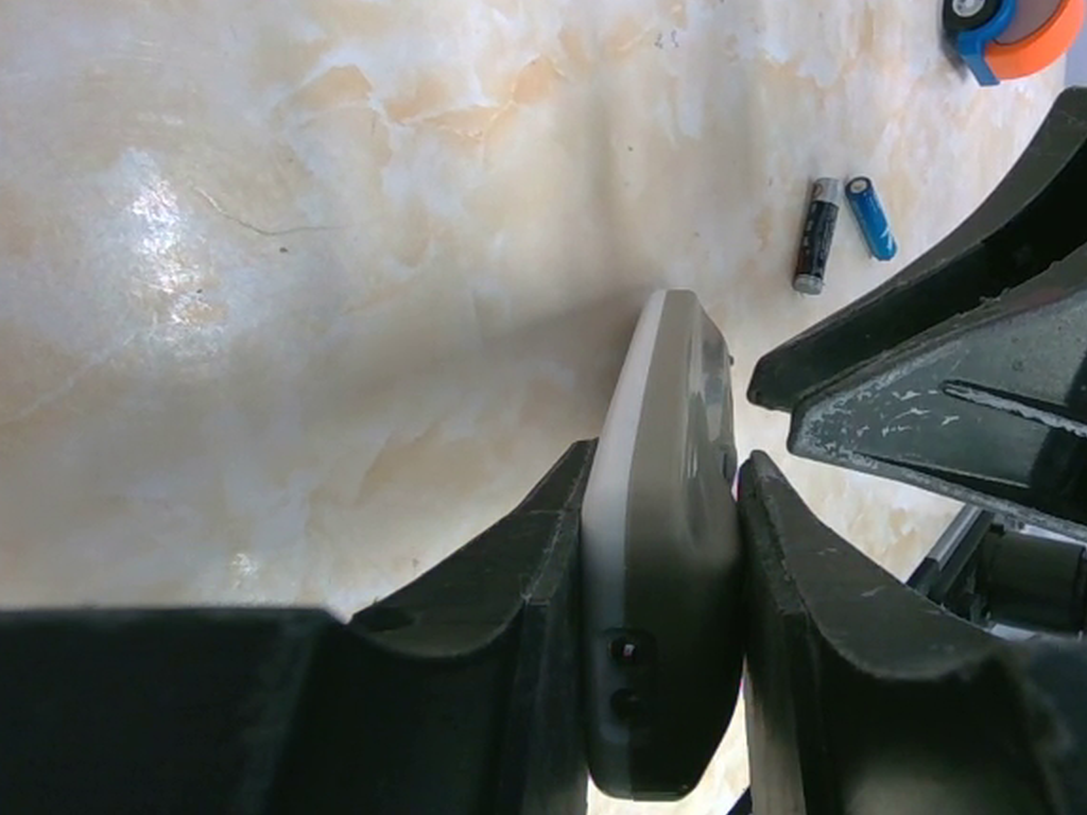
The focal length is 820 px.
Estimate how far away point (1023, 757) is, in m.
0.03
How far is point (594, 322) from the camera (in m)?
0.21
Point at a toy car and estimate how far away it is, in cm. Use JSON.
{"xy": [1016, 0], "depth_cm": 38.8}
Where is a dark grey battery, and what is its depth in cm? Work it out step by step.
Location: (821, 199)
Opposite edges: (806, 294), (829, 177)
Span in the image = √((829 - 806)² + (294 - 177)²) = 119 px
Actual span ≈ 4.4 cm
Depth = focal length × actual span / span in the image = 820 × 4.4 / 119 = 30.3 cm
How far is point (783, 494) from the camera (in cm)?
11.9
